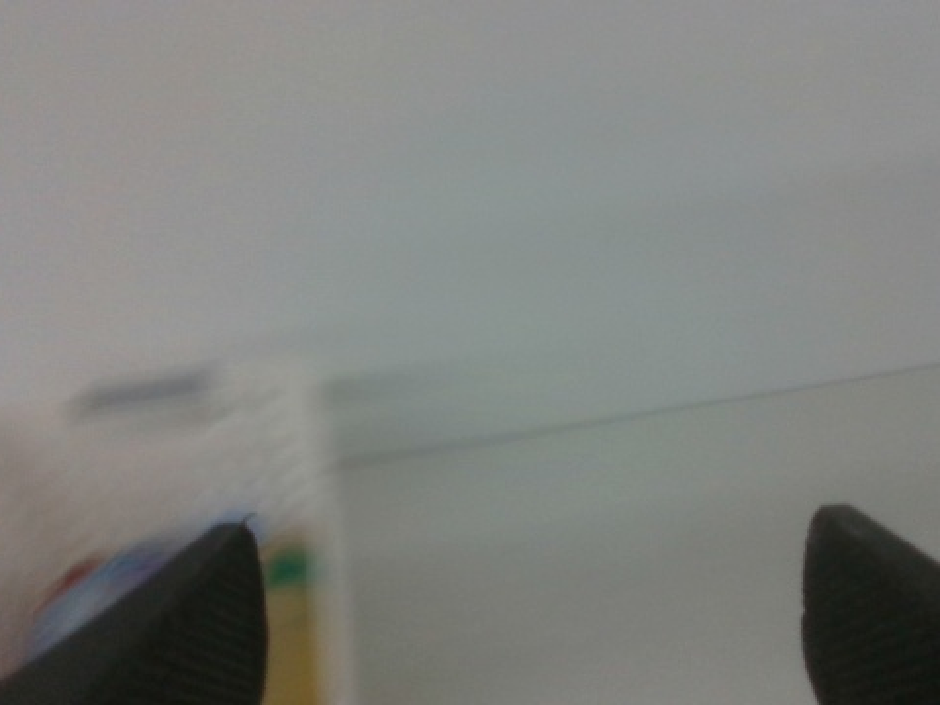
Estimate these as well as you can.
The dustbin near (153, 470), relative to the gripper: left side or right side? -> left
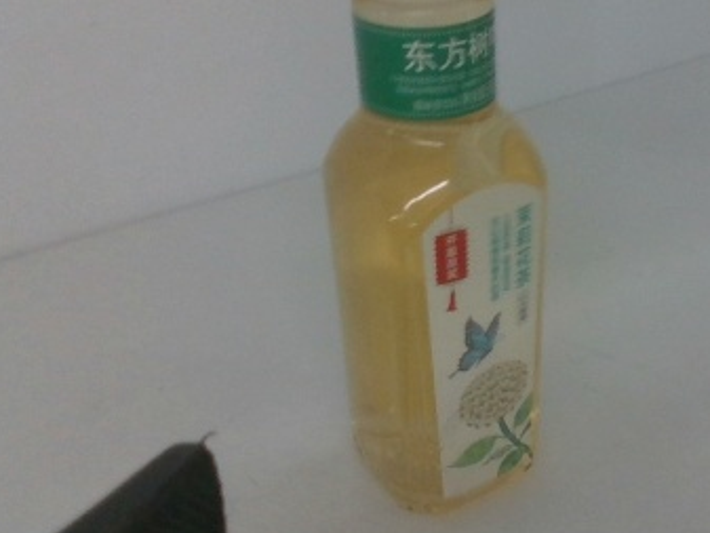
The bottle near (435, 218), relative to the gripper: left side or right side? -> left
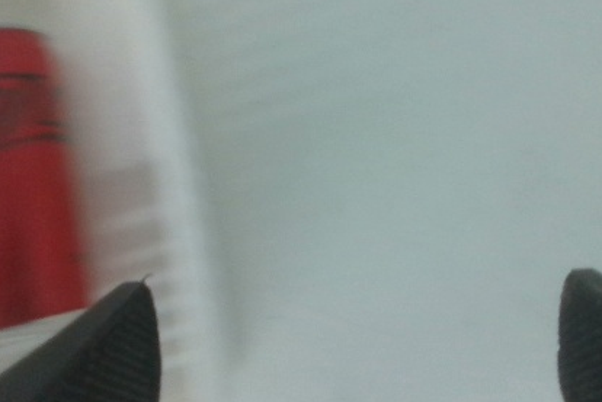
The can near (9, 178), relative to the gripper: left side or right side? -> left
